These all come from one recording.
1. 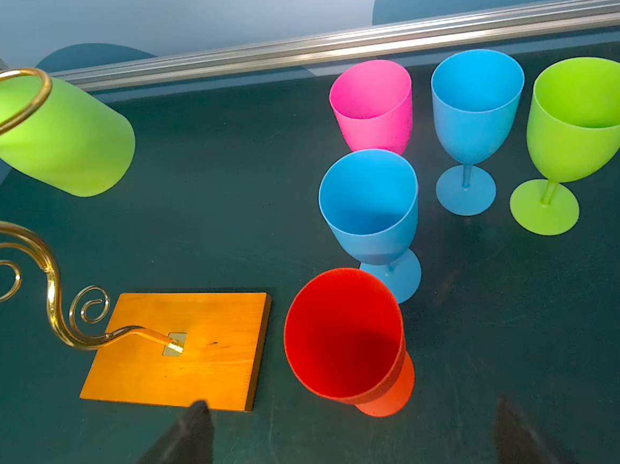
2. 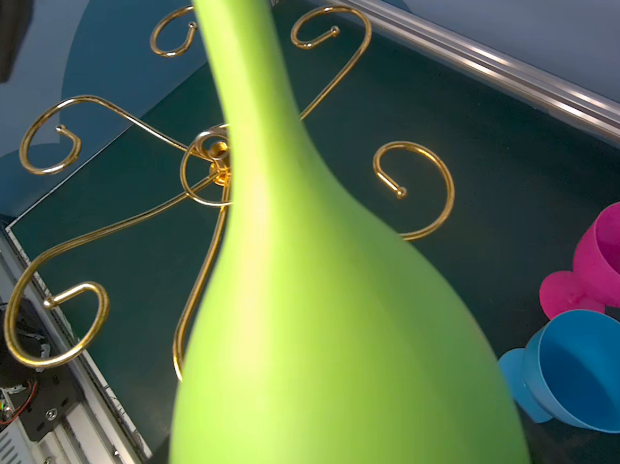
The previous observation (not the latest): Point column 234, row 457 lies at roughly 38.9 cm from the camera.
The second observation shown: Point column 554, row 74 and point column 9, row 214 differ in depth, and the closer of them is point column 554, row 74.
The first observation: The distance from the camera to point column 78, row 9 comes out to 64.2 cm.
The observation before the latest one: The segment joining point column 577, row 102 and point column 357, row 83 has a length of 21.9 cm.
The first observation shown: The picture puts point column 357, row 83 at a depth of 38.5 cm.
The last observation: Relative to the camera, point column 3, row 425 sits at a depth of 53.5 cm.
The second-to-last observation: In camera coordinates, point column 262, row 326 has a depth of 43.6 cm.
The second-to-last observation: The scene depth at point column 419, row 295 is 40.4 cm.
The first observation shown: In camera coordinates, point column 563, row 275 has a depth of 36.5 cm.
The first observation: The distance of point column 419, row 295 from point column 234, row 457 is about 25.2 cm.
